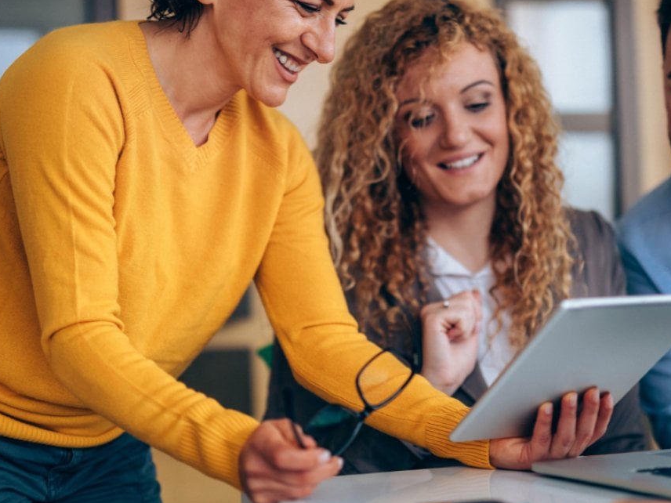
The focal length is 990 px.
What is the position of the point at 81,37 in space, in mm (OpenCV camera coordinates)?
(-307, -258, 1203)

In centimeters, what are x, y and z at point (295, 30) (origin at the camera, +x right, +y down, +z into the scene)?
(-5, -28, 126)

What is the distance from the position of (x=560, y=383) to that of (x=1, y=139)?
709 mm

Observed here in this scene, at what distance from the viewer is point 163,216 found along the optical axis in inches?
49.7

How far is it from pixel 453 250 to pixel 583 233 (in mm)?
261

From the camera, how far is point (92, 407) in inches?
40.8

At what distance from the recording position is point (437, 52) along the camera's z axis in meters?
1.77

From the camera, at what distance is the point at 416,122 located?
71.0 inches

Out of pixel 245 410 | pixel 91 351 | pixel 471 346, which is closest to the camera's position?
pixel 91 351

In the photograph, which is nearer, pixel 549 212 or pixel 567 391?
pixel 567 391

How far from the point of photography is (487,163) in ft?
5.85

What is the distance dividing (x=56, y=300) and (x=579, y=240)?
1.11 m

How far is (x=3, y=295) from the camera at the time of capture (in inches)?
48.8

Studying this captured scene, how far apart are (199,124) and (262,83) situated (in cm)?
11

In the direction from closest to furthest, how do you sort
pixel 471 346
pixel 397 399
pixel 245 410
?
pixel 397 399, pixel 471 346, pixel 245 410

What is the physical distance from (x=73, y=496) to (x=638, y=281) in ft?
3.55

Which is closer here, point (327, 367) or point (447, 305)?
point (327, 367)

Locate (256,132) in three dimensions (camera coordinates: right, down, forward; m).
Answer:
(-0.11, -0.17, 1.41)

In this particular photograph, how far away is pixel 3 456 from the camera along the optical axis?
126cm

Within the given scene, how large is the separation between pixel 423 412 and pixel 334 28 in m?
0.52

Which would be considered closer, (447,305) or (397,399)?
(397,399)

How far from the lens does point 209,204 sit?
133 centimetres

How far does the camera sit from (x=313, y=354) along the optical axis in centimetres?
128
